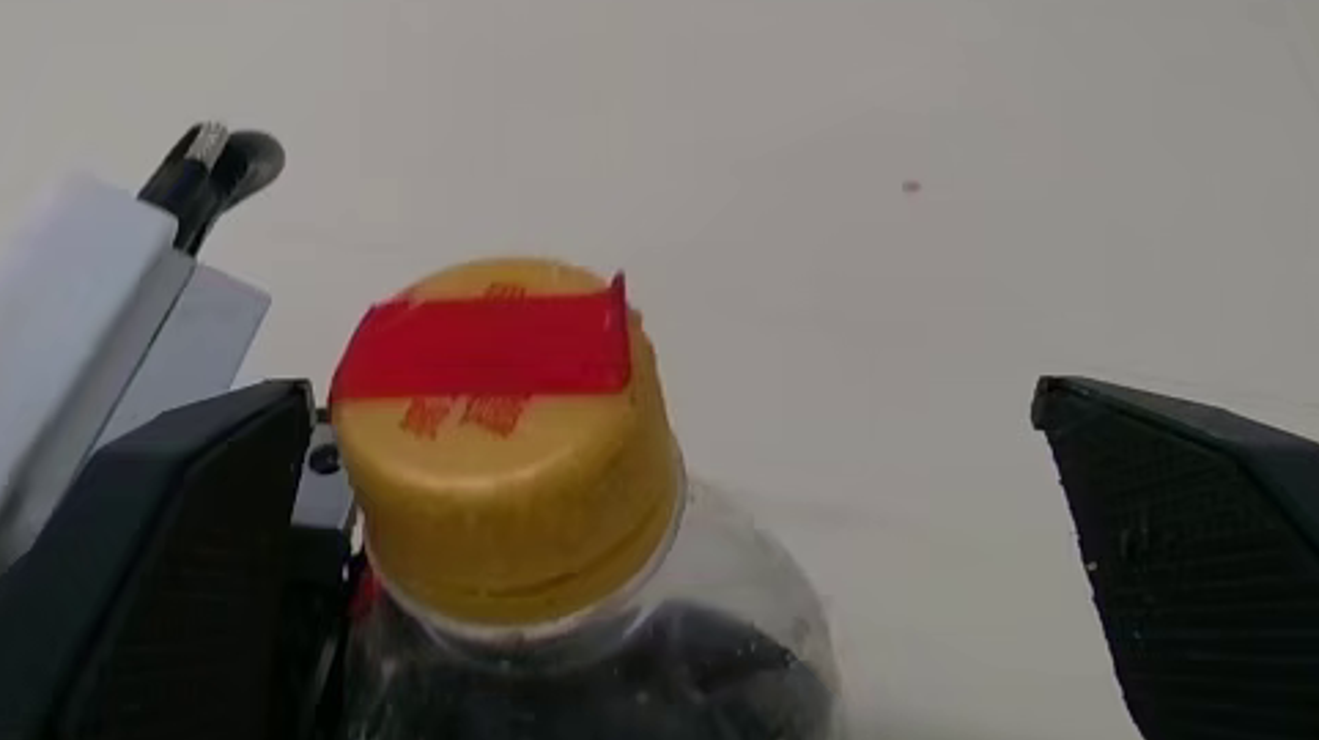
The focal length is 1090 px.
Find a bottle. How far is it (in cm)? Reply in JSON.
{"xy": [599, 727], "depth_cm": 10.8}
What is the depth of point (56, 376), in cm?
10.2
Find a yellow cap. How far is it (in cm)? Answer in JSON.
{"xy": [514, 508], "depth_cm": 8.3}
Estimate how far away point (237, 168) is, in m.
0.143
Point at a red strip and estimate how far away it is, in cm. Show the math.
Pixel: (497, 343)
Edge pixels: (350, 342), (627, 333)
Apparent size = √((627 - 350)² + (342 - 333)²) = 277 px
Physical size ≈ 2.5 cm
Distance from the camera = focal length · physical size / apparent size = 1090 · 2.5 / 277 = 9.8 cm
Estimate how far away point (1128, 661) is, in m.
0.088
